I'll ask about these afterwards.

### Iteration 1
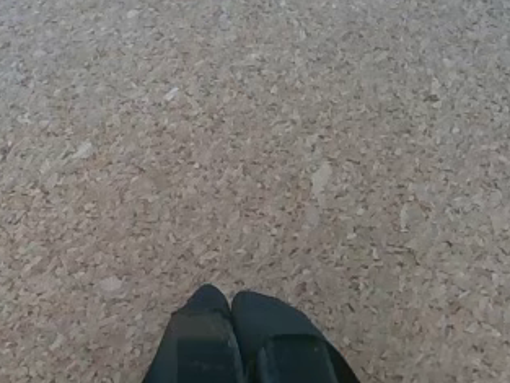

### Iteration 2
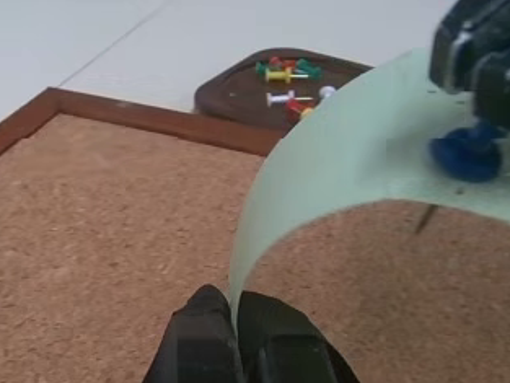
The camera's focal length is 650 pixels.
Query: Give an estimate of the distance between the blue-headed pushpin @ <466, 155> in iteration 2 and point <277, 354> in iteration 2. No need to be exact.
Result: 3 cm
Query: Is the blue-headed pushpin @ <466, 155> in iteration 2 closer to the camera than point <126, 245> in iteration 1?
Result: yep
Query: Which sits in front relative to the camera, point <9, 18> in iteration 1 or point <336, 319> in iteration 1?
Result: point <336, 319> in iteration 1
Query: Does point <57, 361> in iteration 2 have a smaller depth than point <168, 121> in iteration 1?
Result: nope
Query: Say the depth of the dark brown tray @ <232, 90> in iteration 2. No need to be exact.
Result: 32 cm
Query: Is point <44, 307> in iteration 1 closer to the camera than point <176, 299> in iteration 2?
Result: yep
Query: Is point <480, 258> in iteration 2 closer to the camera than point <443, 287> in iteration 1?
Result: nope
